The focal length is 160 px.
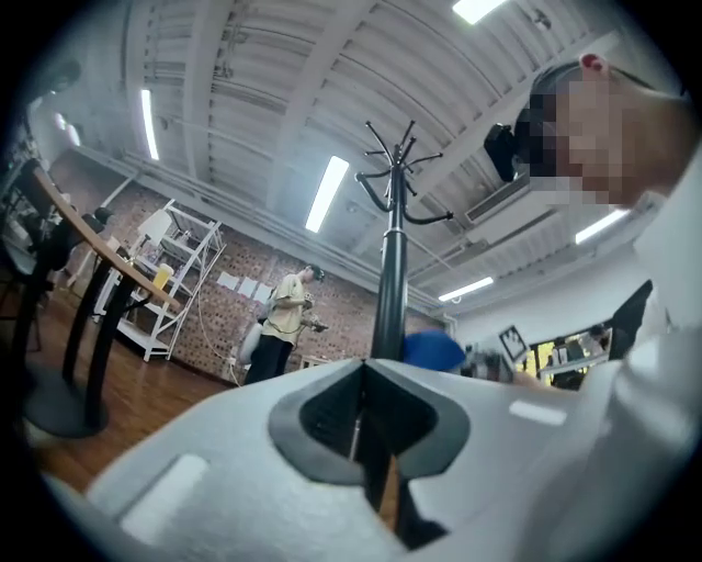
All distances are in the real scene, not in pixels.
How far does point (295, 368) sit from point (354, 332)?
1179 millimetres

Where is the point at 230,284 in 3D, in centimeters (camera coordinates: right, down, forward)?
(-187.7, 8.4, 212.0)

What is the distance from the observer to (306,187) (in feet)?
7.324

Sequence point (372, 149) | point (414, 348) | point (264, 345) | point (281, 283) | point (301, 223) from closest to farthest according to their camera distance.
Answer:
point (414, 348), point (264, 345), point (281, 283), point (372, 149), point (301, 223)

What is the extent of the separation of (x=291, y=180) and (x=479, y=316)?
4861mm

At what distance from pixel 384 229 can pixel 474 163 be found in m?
1.507

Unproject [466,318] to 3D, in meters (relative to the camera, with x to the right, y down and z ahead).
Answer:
(2.857, 1.031, 3.774)

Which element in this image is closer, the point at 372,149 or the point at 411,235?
the point at 372,149

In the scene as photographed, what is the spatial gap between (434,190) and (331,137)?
58.00 inches

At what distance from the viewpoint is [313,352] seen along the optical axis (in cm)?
238.1

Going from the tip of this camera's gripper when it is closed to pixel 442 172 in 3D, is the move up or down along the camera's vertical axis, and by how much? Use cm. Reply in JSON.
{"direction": "up", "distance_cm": 122.4}

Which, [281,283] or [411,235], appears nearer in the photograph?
[281,283]

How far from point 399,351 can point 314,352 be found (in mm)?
2488

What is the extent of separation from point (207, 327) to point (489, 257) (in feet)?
15.806

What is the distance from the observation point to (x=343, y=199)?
2359 mm

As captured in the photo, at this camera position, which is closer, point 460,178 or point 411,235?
point 460,178

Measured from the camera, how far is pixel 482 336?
3.249 meters

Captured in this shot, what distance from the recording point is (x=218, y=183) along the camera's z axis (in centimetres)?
227.2

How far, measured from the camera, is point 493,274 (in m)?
3.080

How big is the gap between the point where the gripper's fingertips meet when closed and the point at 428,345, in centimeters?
13.6

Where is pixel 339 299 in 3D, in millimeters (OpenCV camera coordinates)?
(-314, 365, 2994)

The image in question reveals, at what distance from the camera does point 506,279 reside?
2.926m

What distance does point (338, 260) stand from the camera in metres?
3.008

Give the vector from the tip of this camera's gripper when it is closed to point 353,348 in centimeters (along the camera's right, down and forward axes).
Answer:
(-5.8, 115.6, 264.1)

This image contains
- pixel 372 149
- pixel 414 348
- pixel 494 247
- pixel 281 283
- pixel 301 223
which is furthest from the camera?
pixel 301 223

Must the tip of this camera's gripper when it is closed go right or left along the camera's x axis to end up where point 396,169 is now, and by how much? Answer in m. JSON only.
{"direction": "right", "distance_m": 0.133}

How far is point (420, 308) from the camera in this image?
4033 mm
